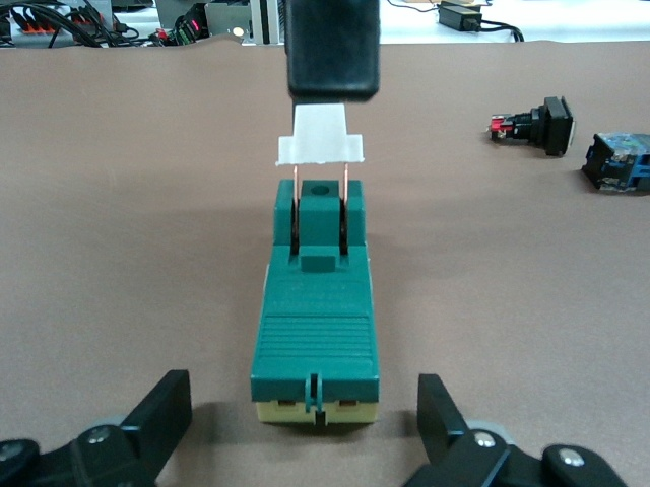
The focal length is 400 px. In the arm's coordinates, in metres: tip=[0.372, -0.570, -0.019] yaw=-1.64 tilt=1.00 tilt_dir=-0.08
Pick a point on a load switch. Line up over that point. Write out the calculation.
Load switch: at (316, 325)
Spot straight below the gripper: (303, 396)
Error right in the image ≈ 0.006 m
Error up in the image ≈ 0.004 m
Image right, in the arm's axes = (cos(yaw), sin(yaw)) = (cos(-1.64), sin(-1.64)) = (-0.069, -0.998)
Image up, in the arm's axes = (-sin(yaw), cos(yaw)) = (0.998, -0.069)
Move = error right · image right + error up · image up = 0.006 · (-0.069, -0.998) + 0.004 · (0.998, -0.069) = (0.004, -0.006) m
Goal = tip + move = (0.372, -0.570) + (0.004, -0.006) = (0.376, -0.576) m
Distance to move = √(0.004² + (-0.006)²) = 0.007 m
Already lined up (within 0.02 m)? 0.007 < 0.02, so yes
